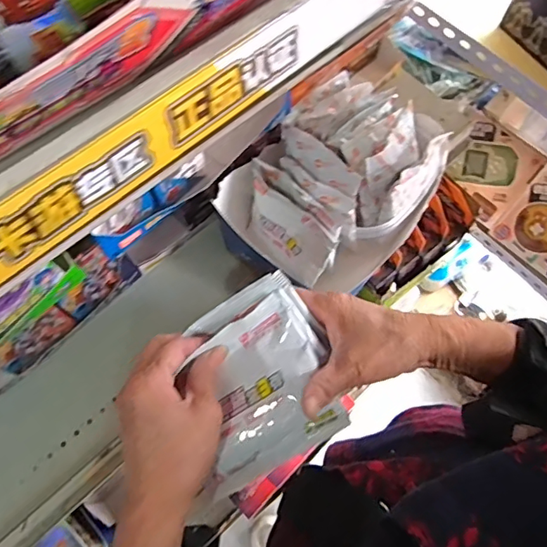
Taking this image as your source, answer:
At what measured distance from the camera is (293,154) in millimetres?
498

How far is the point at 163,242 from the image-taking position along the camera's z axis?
0.558 meters

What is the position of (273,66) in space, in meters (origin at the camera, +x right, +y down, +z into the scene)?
(0.000, -0.087, 0.205)

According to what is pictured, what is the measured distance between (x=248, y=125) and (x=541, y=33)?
378mm

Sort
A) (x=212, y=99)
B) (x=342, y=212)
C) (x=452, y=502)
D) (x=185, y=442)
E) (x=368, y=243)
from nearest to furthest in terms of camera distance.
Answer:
(x=212, y=99)
(x=452, y=502)
(x=185, y=442)
(x=342, y=212)
(x=368, y=243)

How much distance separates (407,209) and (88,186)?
0.379 metres

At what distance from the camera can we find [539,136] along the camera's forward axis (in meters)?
0.754

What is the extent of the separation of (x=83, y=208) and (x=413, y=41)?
0.777m

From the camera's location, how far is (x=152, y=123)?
181mm

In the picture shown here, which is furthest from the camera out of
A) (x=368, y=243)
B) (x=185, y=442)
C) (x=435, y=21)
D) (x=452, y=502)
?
(x=435, y=21)

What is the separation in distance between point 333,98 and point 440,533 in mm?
425

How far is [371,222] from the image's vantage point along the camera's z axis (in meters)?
0.525

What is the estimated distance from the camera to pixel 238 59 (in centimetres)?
19.0

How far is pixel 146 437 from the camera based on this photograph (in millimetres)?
309

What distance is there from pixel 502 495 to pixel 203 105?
0.204 metres

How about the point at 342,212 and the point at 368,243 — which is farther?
the point at 368,243

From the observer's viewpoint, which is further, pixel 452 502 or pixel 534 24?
pixel 534 24

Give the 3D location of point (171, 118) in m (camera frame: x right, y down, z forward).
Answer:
(-0.038, -0.058, 0.186)

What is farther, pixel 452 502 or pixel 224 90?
pixel 452 502

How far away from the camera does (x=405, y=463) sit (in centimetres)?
32.9

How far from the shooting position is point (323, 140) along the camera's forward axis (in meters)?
0.528

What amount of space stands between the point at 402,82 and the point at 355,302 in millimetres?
425

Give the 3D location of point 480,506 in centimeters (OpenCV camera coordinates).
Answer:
(8.8, 9.8, 22.0)
